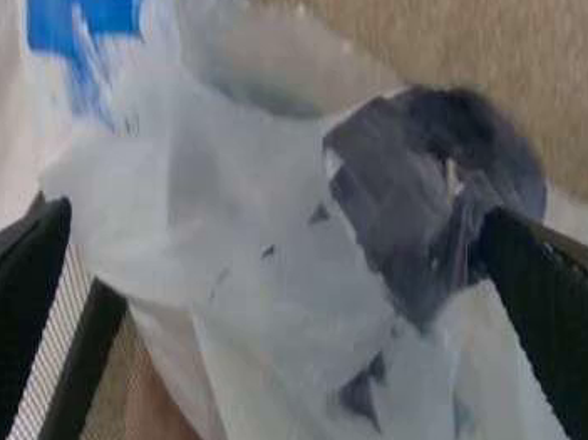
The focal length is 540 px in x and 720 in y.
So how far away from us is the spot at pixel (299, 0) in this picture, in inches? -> Looks like 22.0 inches.
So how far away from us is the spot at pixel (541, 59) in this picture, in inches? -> Looks like 17.5 inches.
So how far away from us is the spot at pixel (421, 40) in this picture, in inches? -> Looks like 19.4 inches.
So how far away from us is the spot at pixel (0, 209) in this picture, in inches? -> Looks like 16.2 inches.
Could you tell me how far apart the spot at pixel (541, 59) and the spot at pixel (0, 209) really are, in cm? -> Approximately 43.3 centimeters.
